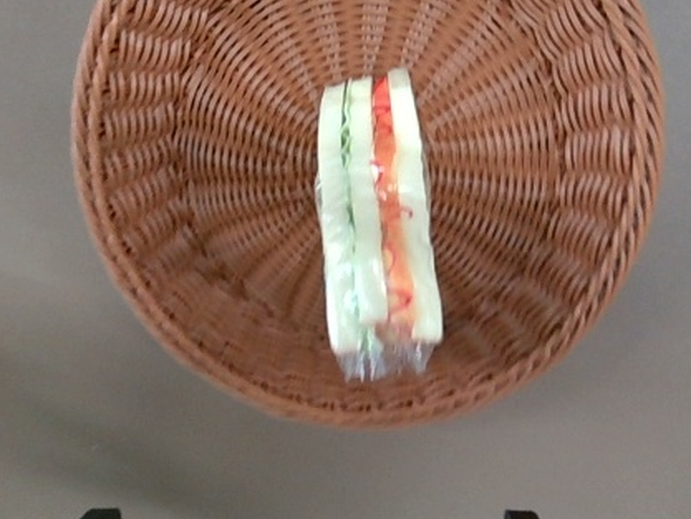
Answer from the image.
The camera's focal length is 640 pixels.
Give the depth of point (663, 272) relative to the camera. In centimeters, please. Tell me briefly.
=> Roughly 37.5 centimetres.
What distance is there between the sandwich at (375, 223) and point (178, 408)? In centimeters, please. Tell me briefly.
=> Close to 22.9 centimetres.
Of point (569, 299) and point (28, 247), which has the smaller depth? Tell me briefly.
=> Point (569, 299) is nearer.
